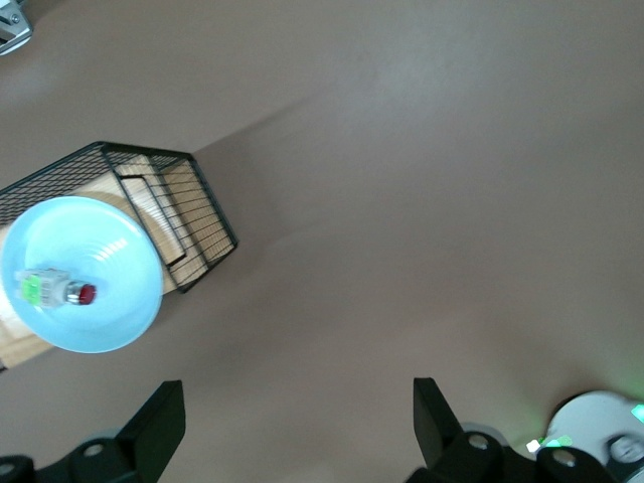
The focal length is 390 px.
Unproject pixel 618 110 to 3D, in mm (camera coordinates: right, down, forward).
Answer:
(429, -194, 563)

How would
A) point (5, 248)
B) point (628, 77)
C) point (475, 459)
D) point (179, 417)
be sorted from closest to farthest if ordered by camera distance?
point (475, 459) < point (179, 417) < point (5, 248) < point (628, 77)

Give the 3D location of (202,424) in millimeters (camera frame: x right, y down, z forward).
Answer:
(-213, 317, 676)

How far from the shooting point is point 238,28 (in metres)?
0.549

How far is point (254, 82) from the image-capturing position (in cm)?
56.3

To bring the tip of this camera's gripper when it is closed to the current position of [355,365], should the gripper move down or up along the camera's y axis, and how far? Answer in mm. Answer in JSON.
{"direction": "down", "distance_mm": 145}

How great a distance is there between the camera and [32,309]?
441 mm

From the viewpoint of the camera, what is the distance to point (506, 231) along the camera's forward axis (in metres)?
0.602

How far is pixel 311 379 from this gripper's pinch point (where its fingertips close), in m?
0.521

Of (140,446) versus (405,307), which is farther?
(405,307)

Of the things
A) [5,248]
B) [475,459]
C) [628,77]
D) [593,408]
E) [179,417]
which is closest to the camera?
[475,459]

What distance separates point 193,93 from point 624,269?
0.717 m

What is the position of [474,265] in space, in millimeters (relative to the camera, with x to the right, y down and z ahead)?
(236, 35, 613)

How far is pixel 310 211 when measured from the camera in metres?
0.600

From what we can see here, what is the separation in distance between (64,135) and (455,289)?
25.48 inches

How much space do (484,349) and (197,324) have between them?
475 mm

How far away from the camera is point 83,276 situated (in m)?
0.446

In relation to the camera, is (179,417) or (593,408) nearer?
(179,417)

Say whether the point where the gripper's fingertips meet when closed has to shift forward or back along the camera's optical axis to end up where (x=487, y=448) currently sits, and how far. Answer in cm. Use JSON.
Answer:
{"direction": "back", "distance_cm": 6.4}

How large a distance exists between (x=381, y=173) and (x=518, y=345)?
365mm

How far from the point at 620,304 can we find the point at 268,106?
0.638m

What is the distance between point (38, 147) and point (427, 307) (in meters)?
0.652

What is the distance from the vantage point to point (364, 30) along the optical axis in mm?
547

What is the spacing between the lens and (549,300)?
24.52 inches

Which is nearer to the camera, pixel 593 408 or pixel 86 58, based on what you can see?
pixel 86 58

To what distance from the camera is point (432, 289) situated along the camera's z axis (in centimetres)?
62.2

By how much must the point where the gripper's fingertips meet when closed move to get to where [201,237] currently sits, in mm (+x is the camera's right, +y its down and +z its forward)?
(-158, -67, 369)
